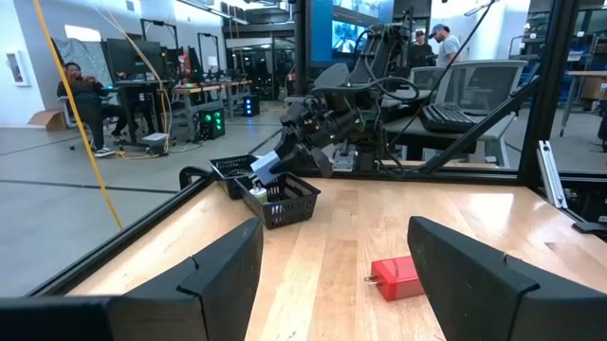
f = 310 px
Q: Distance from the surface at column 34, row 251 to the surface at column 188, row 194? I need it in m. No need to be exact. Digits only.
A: 2.0
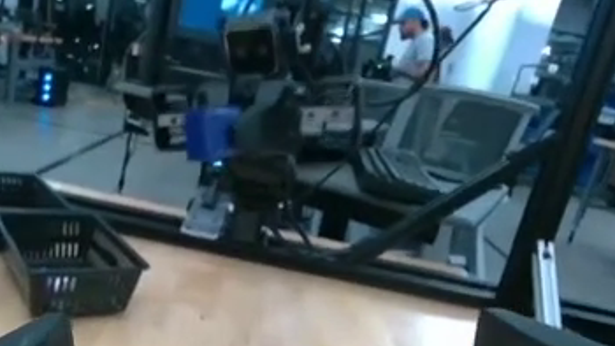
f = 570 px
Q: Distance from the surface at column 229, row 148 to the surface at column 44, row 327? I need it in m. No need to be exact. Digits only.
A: 0.4
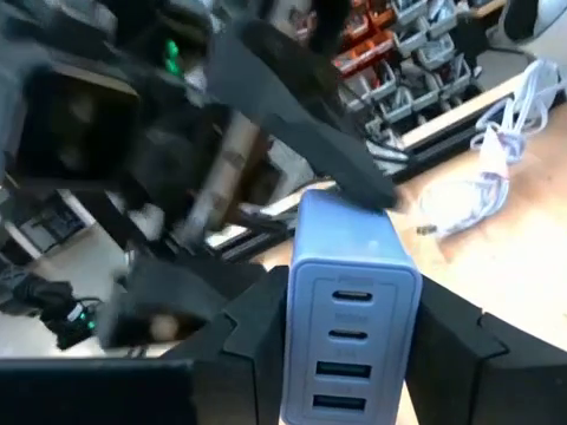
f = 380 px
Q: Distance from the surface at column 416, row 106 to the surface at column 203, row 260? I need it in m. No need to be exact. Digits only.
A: 2.0
